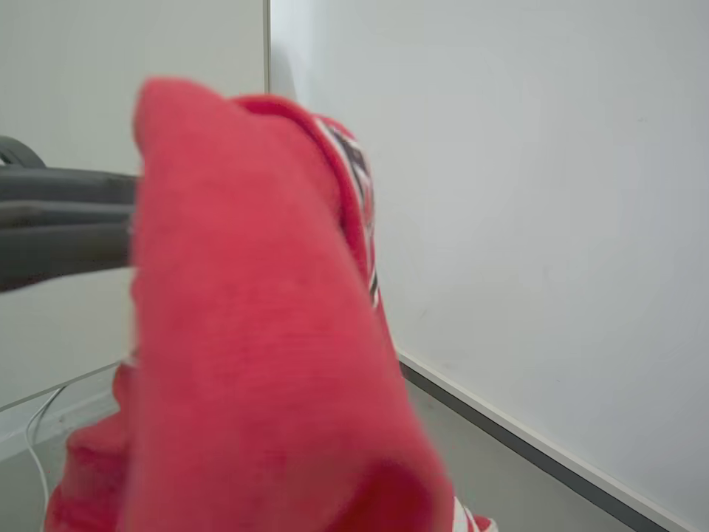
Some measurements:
The camera is separated from the surface at column 671, row 428 by 52 centimeters.
A straight line from the surface at column 631, row 338 to the surface at column 562, row 103 would be 36 centimeters long.
Looking through the camera, the surface at column 95, row 318 is about 64 centimeters away.
The Euclidean distance from the surface at column 145, row 32 to the surface at column 515, row 54 measures 58 centimeters.
Looking at the surface at column 561, row 453 and the surface at column 631, row 338, the camera sits closer to the surface at column 631, row 338.
Seen from the camera, the surface at column 562, row 103 lies at a depth of 54 centimeters.
